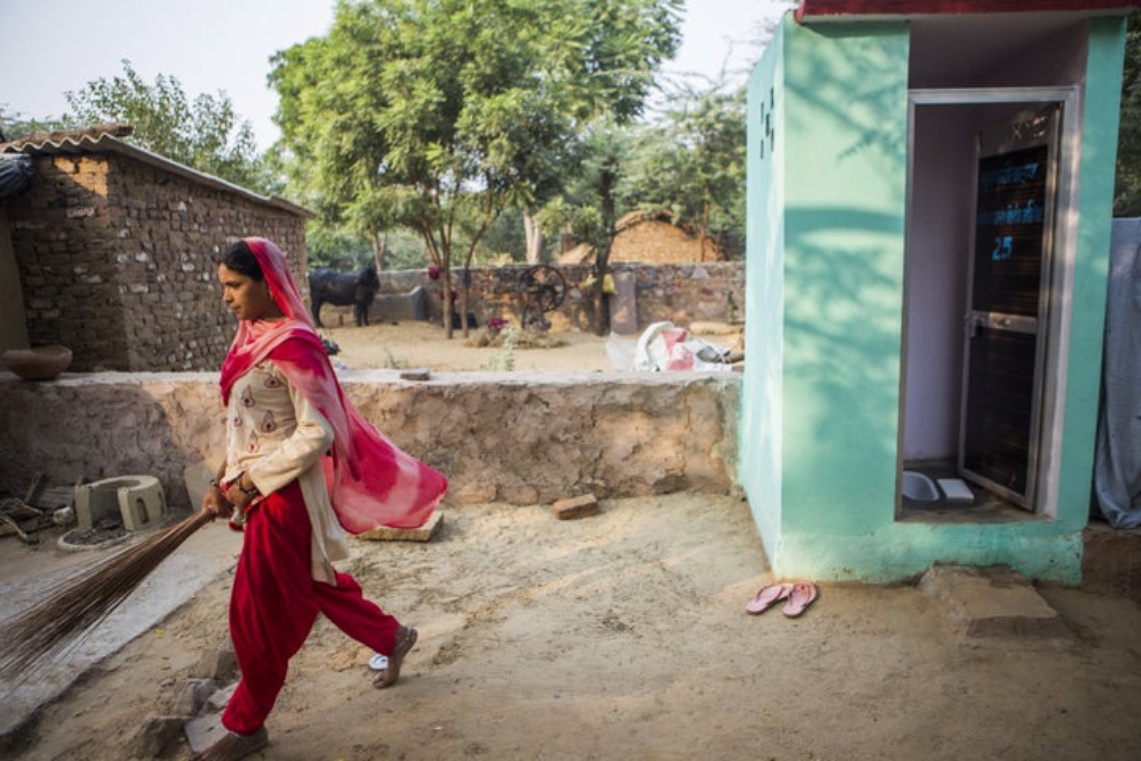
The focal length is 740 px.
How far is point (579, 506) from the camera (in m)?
3.990
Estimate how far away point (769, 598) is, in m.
3.008
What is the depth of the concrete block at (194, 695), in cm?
238.5
